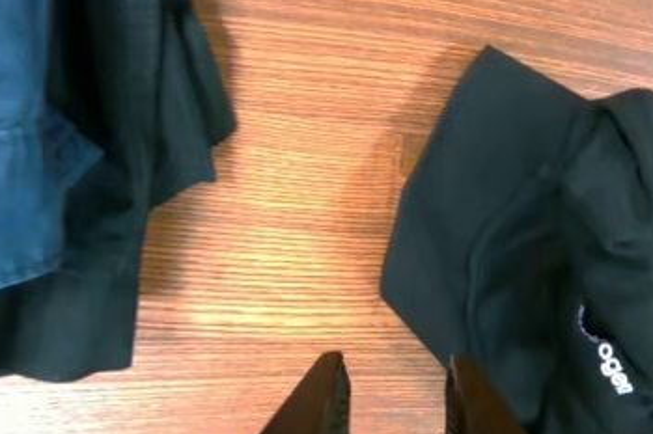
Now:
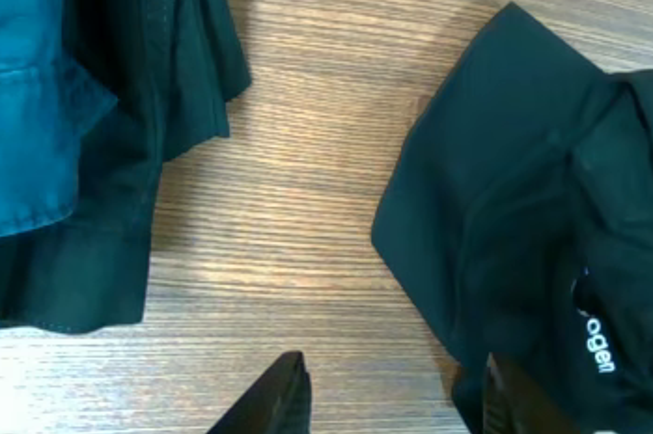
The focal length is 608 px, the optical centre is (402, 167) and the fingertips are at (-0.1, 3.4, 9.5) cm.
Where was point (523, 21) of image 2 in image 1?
[506, 60]
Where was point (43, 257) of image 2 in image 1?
[32, 306]
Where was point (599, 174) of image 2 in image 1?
[589, 198]
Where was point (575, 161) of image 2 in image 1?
[565, 189]
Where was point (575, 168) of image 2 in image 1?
[566, 197]
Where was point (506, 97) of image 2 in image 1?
[489, 134]
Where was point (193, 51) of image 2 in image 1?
[177, 100]
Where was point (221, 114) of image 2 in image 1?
[206, 159]
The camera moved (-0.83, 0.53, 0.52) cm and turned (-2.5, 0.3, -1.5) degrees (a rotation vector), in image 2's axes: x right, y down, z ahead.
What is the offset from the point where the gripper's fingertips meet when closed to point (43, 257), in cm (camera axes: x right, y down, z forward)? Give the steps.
Same point in image 1: (32, 306)
Lens distortion: small
Without the rotation = (32, 306) rotated by (2.5, -0.3, 1.5) degrees = (28, 269)
Parallax in x = 28 − 43 = -15 px
Pixels from centre = 28 − 402 = -374 px
Depth = (focal length × move right − pixels from centre × move ahead) ÷ parallax = (608 × (-0.83) − (-374) × 0.52) ÷ (-15) = (-504.64 − (-194.48)) ÷ (-15) = -310.16 ÷ (-15) = 20.7 cm
Right of the camera ≈ -12.4 cm
Down from the camera ≈ 3.1 cm
Offset = (right, down, depth) − fingertips = (-12.4, 3.1, 20.7) − (-0.1, 3.4, 9.5) = (-12.3, -0.3, 11.2) cm
Would closing now pinch that exact spot? no
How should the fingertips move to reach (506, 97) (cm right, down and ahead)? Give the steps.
Same point in image 1: (489, 134)
Lens distortion: small
Without the rotation = (489, 134) rotated by (2.5, -0.3, 1.5) degrees = (487, 110)
Parallax in x = 487 − 506 = -19 px
Pixels from centre = 487 − 402 = 85 px
Depth = (focal length × move right − pixels from centre × move ahead) ÷ parallax = (608 × (-0.83) − 85 × 0.52) ÷ (-19) = (-504.64 − 44.2) ÷ (-19) = -548.84 ÷ (-19) = 28.9 cm
Right of the camera = (x − centre x) × depth ÷ focal length = (506 − 402) × 28.9 ÷ 608 = 4.9 cm
Down from the camera = (y − centre y) × depth ÷ focal length = (97 − 167) × 28.9 ÷ 608 = -3.3 cm
Offset = (right, down, depth) − fingertips = (4.9, -3.3, 28.9) − (-0.1, 3.4, 9.5) = (5.0, -6.7, 19.4) cm
Would closing now pinch that exact spot? no
